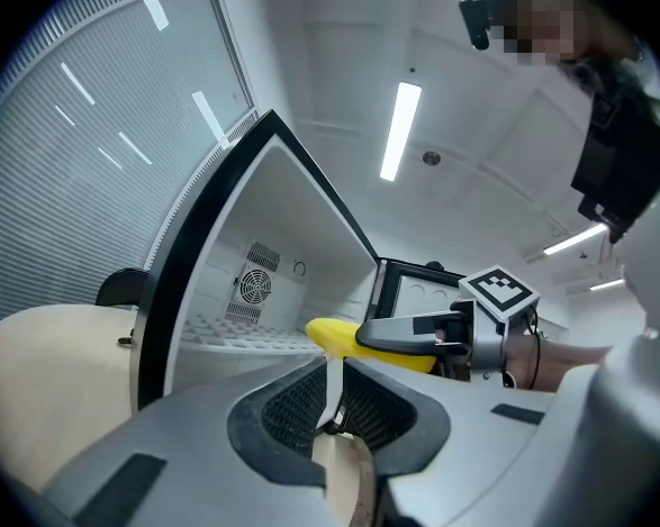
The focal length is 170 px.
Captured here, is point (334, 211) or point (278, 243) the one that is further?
point (278, 243)

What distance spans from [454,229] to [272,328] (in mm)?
3089

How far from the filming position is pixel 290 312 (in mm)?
458

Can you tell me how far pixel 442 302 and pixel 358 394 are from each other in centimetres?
37.1

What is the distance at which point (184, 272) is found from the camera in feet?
0.342

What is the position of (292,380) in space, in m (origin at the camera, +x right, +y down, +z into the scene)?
(-0.018, 0.057, 0.071)

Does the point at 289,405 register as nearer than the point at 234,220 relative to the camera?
Yes

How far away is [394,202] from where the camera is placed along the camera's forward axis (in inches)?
109.23

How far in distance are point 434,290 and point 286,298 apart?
1.240 feet

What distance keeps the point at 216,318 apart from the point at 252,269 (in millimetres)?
127

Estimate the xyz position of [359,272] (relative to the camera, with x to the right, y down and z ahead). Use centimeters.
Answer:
(7.6, 2.3, 43.8)

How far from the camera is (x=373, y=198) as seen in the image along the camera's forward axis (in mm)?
2877

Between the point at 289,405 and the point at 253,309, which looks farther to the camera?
the point at 253,309

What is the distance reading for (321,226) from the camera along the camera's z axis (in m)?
0.299

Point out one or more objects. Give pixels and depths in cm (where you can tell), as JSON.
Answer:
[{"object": "long strip light", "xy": [396, 128], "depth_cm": 136.5}, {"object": "white ceiling", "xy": [478, 152]}]

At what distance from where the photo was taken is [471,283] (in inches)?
5.83

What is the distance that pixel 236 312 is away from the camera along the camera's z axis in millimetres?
331

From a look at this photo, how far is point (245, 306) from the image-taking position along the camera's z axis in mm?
348
